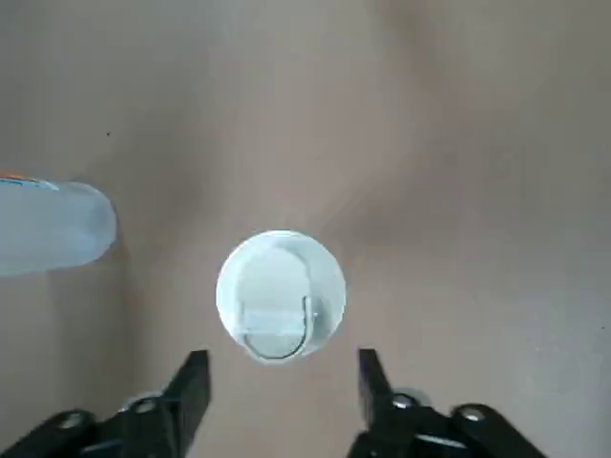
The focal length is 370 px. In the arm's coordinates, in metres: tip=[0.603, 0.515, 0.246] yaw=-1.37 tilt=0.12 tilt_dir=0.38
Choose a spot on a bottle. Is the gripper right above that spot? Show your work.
Bottle: pixel (55, 224)
Going straight down, the gripper lands at: (291, 340)
Error right in the picture ~ -0.208 m
Error up in the picture ~ 0.062 m
Picture right, in the arm's axes = (cos(yaw), sin(yaw)) = (cos(-1.37), sin(-1.37)) = (0.199, -0.980)
Picture up, in the arm's axes = (-sin(yaw), cos(yaw)) = (0.980, 0.199)
Move = error right * picture right + error up * picture up = -0.208 * (0.199, -0.980) + 0.062 * (0.980, 0.199) = (0.019, 0.216) m
Goal = tip + move = (0.603, 0.515) + (0.019, 0.216) = (0.622, 0.731) m
Length of the move = sqrt(0.019**2 + 0.216**2) = 0.217 m
Lined up (within 0.02 m)? 0.217 >= 0.02, so no
